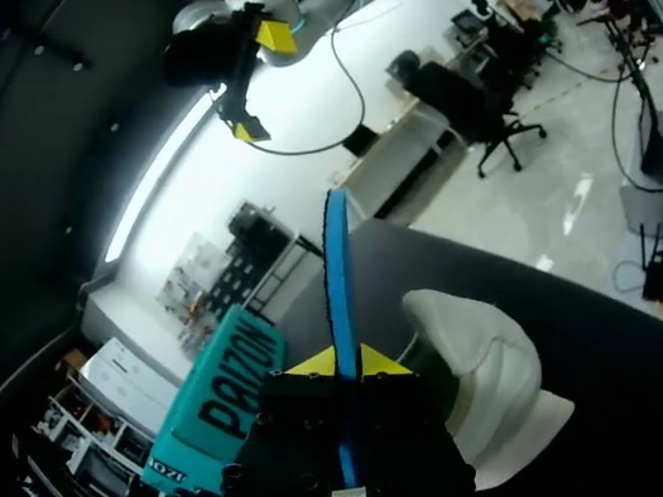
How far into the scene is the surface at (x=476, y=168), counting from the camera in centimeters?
Roughly 198 cm
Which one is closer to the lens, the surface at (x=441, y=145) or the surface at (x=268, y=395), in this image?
The surface at (x=268, y=395)
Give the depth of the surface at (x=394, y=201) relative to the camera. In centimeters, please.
Roughly 317 cm
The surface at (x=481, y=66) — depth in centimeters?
Roughly 123 cm
